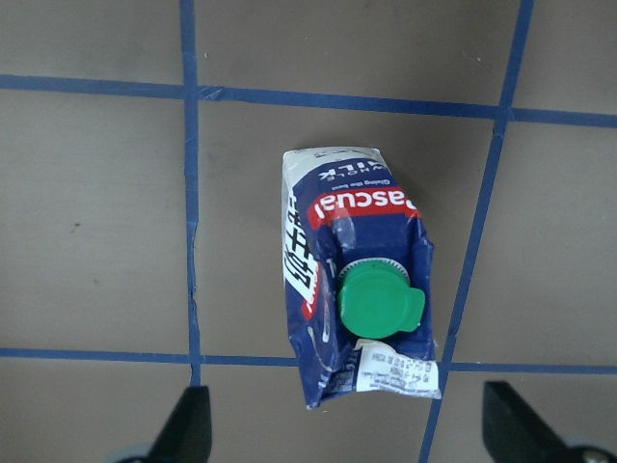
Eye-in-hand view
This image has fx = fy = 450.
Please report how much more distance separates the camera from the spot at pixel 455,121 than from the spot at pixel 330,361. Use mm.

159

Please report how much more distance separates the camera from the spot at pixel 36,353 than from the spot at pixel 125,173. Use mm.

59

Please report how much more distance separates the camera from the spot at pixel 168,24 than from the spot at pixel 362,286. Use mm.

131

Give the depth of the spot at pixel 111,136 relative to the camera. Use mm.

339

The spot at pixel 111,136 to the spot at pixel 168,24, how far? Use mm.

93

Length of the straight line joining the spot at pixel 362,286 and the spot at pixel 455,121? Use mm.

215

